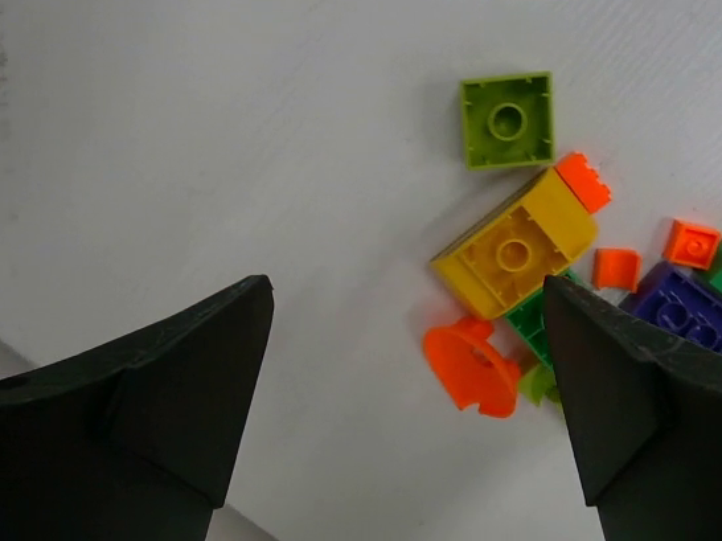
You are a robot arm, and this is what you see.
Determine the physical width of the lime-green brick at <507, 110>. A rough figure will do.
32 millimeters

